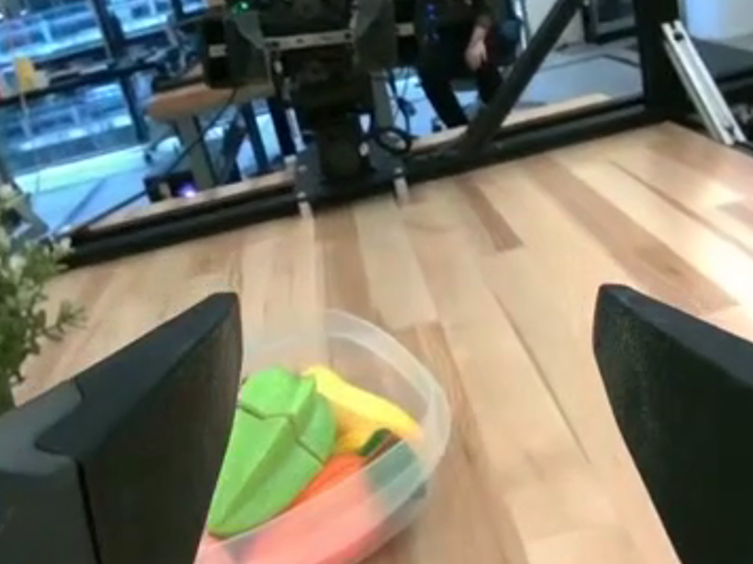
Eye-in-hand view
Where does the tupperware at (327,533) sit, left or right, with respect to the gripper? left
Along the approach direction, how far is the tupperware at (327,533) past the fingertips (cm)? 12.0cm
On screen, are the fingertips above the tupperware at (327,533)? yes
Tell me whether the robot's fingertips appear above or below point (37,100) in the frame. below
